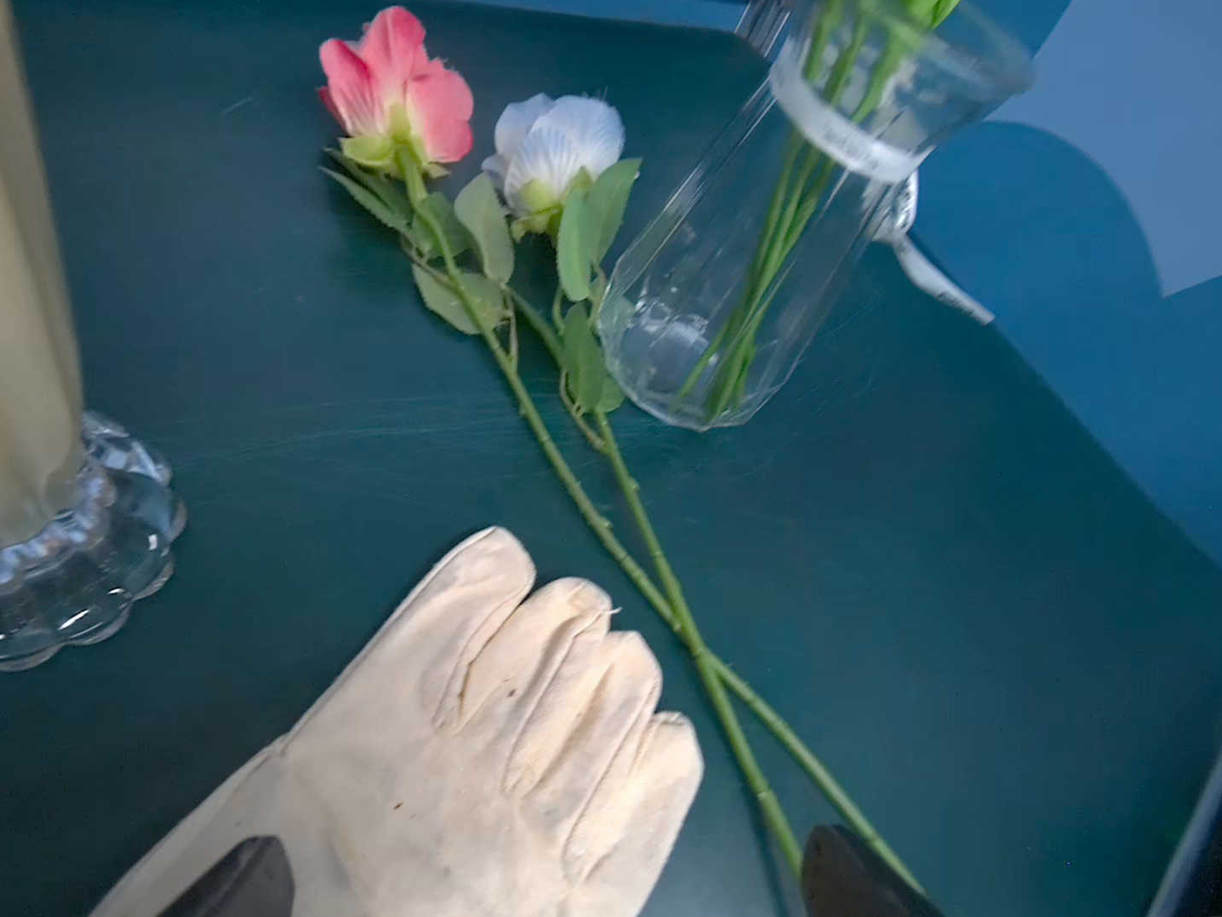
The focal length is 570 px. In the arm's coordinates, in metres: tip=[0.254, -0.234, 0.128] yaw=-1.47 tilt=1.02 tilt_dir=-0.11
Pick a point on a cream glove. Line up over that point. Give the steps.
Cream glove: at (471, 797)
Going straight down, the gripper lands at: (437, 843)
Offset right in the image ≈ 0.009 m
Offset up in the image ≈ 0.013 m
Image right, in the arm's axes = (cos(yaw), sin(yaw)) = (cos(-1.47), sin(-1.47)) = (0.101, -0.995)
Image up, in the arm's axes = (-sin(yaw), cos(yaw)) = (0.995, 0.101)
Move = offset right * image right + offset up * image up = 0.009 * (0.101, -0.995) + 0.013 * (0.995, 0.101) = (0.014, -0.008) m
Goal = tip + move = (0.254, -0.234) + (0.014, -0.008) = (0.268, -0.242) m
Length of the move = sqrt(0.014^2 + (-0.008)^2) = 0.016 m
Lined up before moving (within 0.02 m)? 0.016 < 0.02, so yes
